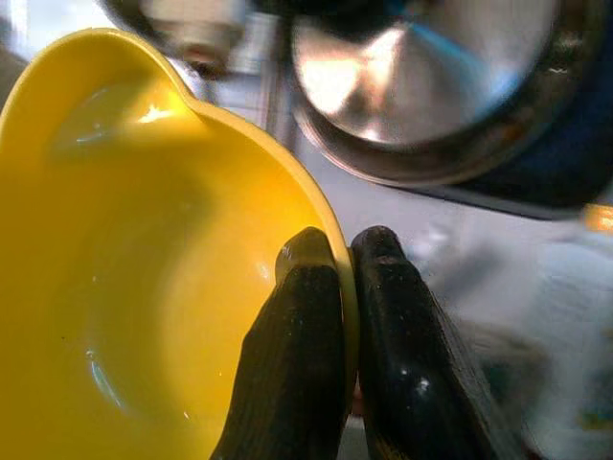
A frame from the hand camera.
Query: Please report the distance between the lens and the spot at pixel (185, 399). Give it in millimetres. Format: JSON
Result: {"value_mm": 135}
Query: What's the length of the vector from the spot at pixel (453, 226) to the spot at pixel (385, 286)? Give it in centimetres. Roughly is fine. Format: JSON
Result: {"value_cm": 38}
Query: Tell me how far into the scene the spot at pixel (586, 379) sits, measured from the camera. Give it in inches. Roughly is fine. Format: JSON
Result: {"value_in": 12}
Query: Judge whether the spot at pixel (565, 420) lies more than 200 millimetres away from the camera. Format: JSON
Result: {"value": true}
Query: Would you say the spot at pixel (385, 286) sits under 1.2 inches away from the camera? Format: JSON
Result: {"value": false}
